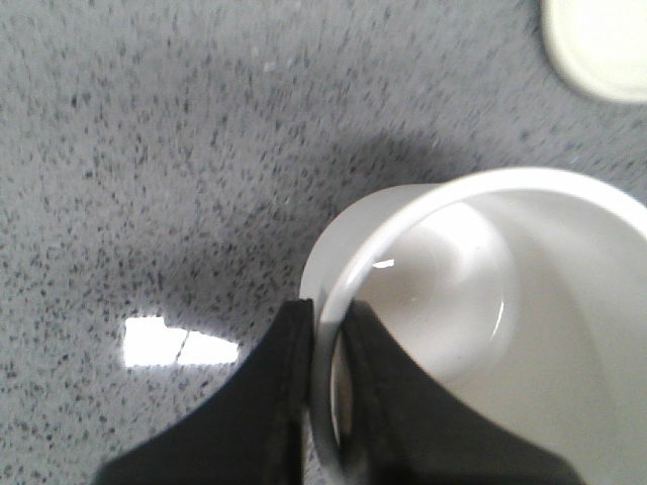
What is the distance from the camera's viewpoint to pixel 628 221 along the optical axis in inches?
4.56

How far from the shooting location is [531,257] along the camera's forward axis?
0.563 feet

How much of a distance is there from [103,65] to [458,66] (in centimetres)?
13.9

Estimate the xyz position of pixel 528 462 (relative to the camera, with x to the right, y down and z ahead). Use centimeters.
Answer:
(2.5, 2.9, 6.1)

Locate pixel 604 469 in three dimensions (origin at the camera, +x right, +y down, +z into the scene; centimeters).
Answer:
(7.6, 6.8, 13.6)

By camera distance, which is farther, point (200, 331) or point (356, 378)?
point (200, 331)

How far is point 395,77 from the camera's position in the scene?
200 mm

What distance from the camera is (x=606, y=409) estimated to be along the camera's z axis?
0.470ft

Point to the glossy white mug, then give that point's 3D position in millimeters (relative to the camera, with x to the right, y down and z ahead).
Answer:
(485, 304), at (62, 32, 190)

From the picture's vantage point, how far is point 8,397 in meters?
0.185

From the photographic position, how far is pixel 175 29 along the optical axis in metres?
0.192

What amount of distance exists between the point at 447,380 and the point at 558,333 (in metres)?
0.046

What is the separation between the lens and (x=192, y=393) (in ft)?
0.628

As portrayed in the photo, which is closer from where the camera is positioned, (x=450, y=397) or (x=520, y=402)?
(x=450, y=397)

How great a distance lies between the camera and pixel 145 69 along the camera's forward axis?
0.191 metres

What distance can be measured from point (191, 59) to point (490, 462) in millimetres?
176

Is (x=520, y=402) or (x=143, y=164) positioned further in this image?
(x=143, y=164)

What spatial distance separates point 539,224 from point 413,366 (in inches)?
3.52
